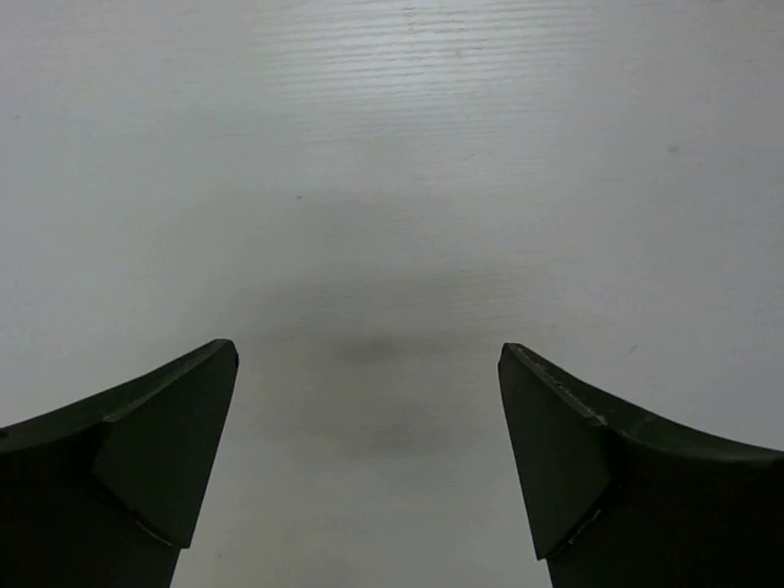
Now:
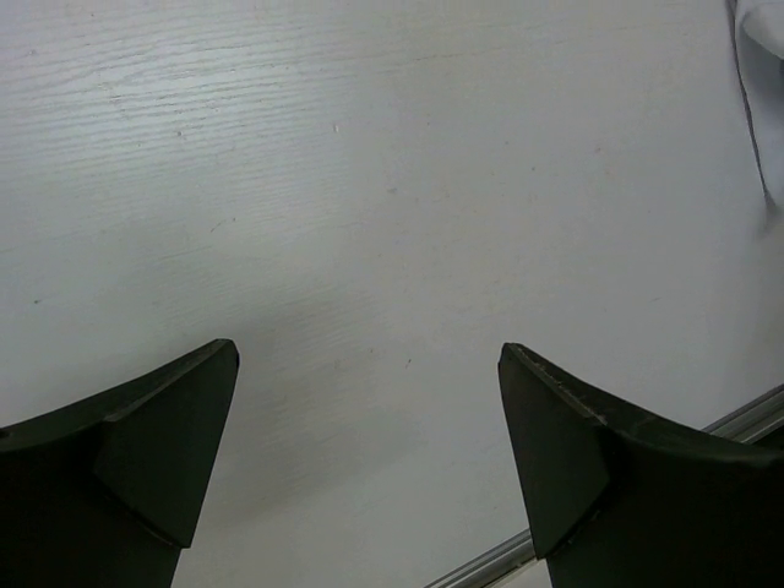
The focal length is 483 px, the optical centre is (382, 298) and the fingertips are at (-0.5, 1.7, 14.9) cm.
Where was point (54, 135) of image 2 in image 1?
[345, 43]
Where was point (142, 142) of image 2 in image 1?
[422, 58]
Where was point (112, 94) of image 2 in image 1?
[406, 6]
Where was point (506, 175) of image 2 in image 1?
out of view
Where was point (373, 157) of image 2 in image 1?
[662, 106]
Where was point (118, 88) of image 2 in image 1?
[414, 1]
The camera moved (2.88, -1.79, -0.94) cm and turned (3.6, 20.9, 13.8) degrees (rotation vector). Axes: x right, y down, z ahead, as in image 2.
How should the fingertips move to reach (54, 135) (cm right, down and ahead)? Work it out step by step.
Match in image 1: (345, 43)
Lens distortion: small
Without the rotation = (345, 43) rotated by (-3.6, -20.9, -13.8) degrees = (95, 92)
Parallax in y = 92 - 135 = -43 px
Pixels from centre = 92 - 298 = -206 px
Depth = (focal length * move down - pixels from centre * move ahead) / parallax = (483 * (-1.79) - (-206) * (-0.94)) / (-43) = (-864.57 - 193.64) / (-43) = -1058.21 / (-43) = 24.6 cm
Right of the camera: about -17.0 cm
Down from the camera: about -8.5 cm
From the fingertips = (right, down, depth) - fingertips = (-17.0, -8.5, 24.6) - (-0.5, 1.7, 14.9) = (-16.5, -10.2, 9.7) cm
Between the fingers? no
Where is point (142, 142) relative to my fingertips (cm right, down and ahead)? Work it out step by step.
Match in image 1: (422, 58)
Lens distortion: too large to triangulate
Depth: about 25.4 cm
Right of the camera: about -12.8 cm
Down from the camera: about -8.3 cm
From the fingertips = (right, down, depth) - fingertips = (-12.8, -8.3, 25.4) - (-0.5, 1.7, 14.9) = (-12.3, -10.0, 10.5) cm
Between the fingers? no
